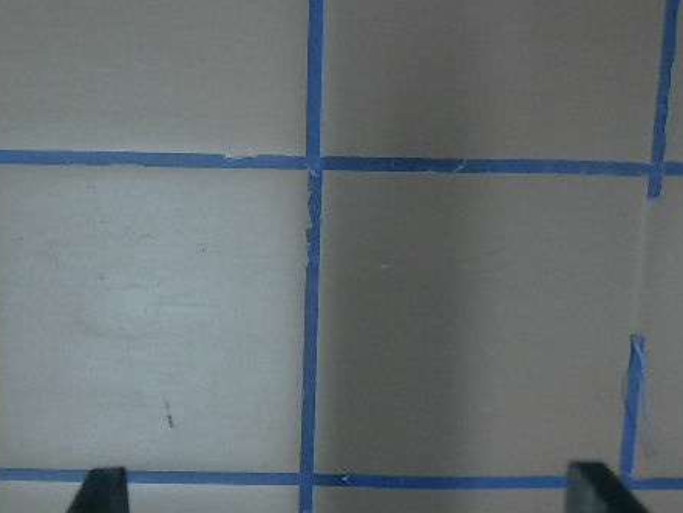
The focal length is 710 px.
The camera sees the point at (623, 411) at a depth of 55.9 cm.
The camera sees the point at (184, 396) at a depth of 53.0 cm.
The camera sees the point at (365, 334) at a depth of 53.0 cm.
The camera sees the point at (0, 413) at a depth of 52.1 cm.
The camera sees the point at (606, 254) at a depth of 53.2 cm.
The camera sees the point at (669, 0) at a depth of 49.8 cm.
